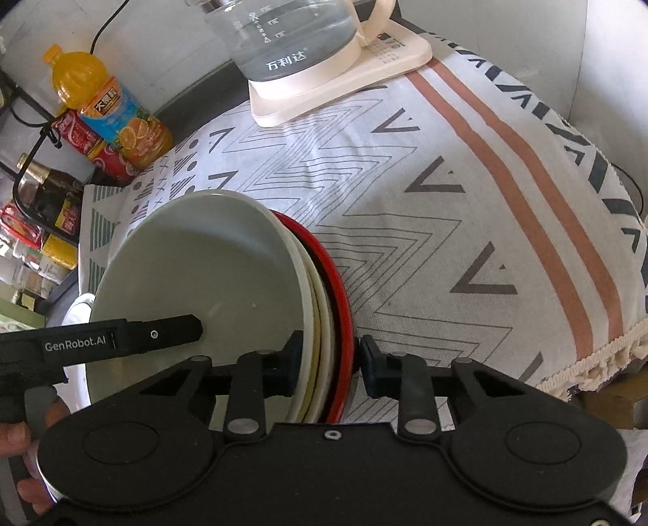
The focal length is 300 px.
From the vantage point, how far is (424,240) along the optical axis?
0.672 ft

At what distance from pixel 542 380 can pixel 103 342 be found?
25.2cm

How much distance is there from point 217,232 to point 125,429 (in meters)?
0.12

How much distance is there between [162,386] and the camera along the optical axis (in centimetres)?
7.2

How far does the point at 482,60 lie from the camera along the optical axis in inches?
9.99

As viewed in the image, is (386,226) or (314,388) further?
(386,226)

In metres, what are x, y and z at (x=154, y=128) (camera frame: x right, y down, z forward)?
(-0.279, -0.218, 0.373)

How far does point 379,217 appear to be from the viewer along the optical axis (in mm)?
223

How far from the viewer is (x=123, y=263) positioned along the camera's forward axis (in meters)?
0.14

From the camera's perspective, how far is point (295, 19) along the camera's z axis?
0.21m

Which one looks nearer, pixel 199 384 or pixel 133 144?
pixel 199 384

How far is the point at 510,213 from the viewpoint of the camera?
0.19 meters

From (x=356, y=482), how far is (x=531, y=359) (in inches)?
6.53

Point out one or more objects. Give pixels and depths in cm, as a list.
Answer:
- orange juice bottle [109,113]: 29.8 cm
- green plate [202,275]: 17.2 cm
- red plate [342,323]: 11.6 cm

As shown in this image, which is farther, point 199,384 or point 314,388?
point 314,388

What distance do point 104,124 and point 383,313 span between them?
45.0 centimetres

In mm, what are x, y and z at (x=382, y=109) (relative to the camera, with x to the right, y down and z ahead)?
(49, -160, 271)

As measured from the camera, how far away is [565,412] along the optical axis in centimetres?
5.0
